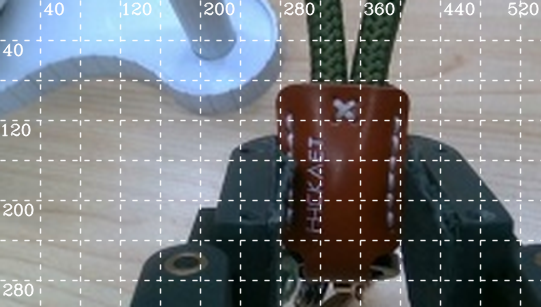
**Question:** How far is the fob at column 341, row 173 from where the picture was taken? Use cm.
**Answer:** 8.1

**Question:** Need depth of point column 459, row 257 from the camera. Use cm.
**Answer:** 6.9

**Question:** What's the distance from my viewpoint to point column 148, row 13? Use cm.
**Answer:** 24.3

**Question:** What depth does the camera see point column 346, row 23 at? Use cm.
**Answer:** 23.9

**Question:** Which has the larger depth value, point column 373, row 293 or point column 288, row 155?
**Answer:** point column 373, row 293

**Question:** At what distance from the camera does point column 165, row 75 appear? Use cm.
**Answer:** 22.8

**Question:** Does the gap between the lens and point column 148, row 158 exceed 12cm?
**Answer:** Yes.

